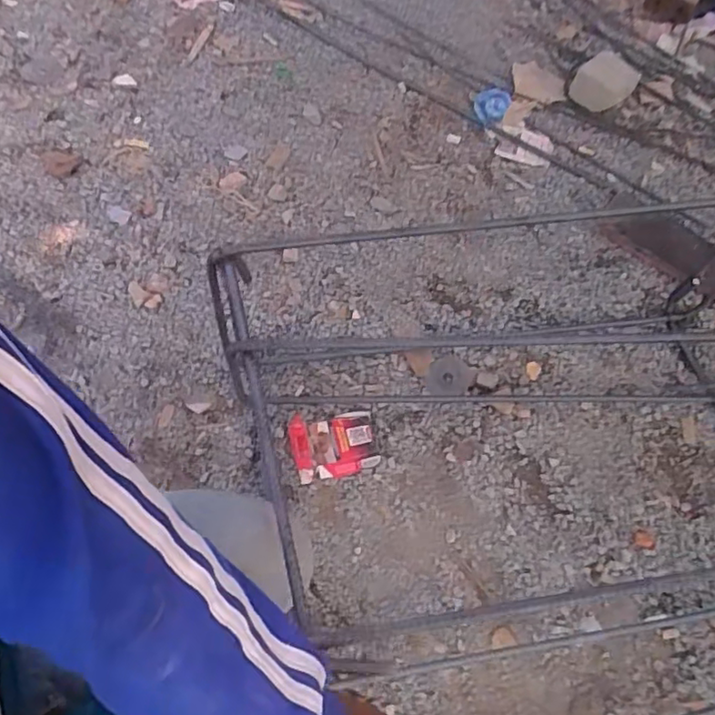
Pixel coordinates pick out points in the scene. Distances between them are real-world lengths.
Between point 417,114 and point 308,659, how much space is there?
103.3 cm

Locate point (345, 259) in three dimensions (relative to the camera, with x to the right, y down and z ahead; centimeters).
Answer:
(-1.9, -15.4, 96.6)

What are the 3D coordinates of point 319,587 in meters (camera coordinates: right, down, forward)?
(-0.045, 0.273, 0.730)

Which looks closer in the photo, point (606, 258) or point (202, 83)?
point (606, 258)

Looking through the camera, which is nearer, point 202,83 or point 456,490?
point 456,490

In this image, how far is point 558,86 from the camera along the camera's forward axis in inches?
47.56

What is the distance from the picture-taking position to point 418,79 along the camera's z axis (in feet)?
3.936

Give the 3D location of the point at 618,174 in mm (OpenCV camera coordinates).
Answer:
(472, -332, 1111)

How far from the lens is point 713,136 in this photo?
1187mm

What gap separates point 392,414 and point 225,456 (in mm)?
232

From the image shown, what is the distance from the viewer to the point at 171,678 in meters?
0.304

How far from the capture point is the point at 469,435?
84.4cm

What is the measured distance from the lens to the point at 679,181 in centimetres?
112.4

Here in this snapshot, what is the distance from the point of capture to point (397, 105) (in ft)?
3.835

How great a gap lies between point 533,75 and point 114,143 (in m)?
0.815

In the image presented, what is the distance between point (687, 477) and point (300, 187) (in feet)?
2.404

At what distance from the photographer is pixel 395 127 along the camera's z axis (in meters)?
1.133

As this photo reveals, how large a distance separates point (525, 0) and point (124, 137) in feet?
3.150

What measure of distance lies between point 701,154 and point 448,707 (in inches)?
41.60

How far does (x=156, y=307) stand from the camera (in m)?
0.896

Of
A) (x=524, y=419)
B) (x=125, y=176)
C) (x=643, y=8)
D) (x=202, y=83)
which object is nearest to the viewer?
(x=524, y=419)

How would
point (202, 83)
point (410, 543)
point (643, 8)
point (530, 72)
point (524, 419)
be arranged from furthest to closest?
1. point (643, 8)
2. point (530, 72)
3. point (202, 83)
4. point (524, 419)
5. point (410, 543)

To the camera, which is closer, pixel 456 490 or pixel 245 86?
pixel 456 490
